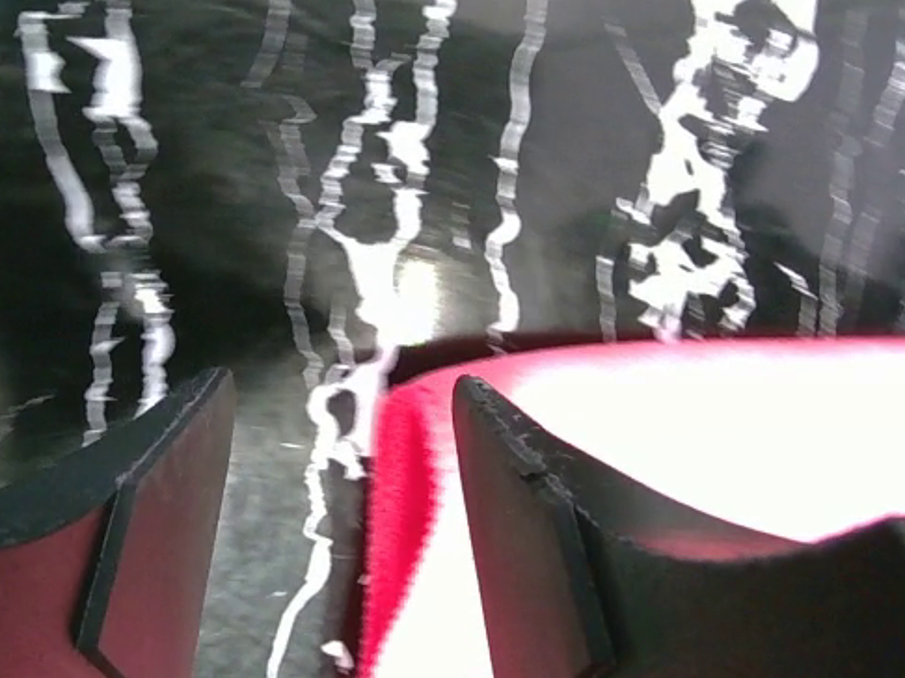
Where does the red cloth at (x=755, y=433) sit, left or right, with respect to the gripper?
right
